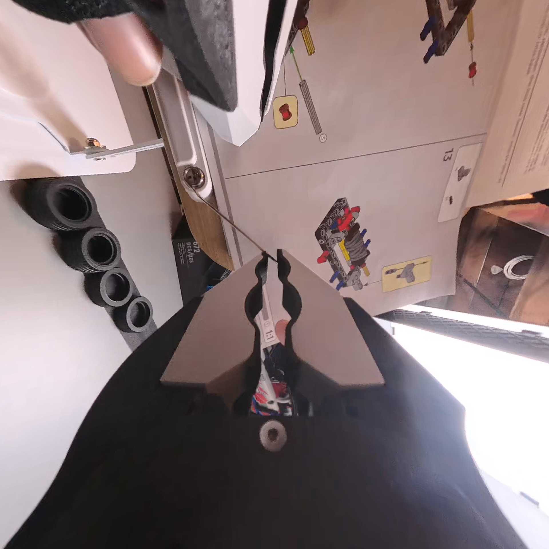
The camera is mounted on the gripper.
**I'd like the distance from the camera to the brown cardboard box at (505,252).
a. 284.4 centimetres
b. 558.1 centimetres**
a

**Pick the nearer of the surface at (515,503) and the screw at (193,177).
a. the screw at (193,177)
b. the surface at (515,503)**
a

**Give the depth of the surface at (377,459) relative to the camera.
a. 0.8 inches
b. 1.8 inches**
b

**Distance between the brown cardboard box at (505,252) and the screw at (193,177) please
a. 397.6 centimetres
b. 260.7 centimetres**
a

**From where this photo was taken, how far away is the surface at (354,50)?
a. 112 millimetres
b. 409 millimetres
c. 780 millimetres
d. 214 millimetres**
a

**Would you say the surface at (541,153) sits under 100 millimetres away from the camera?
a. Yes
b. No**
b

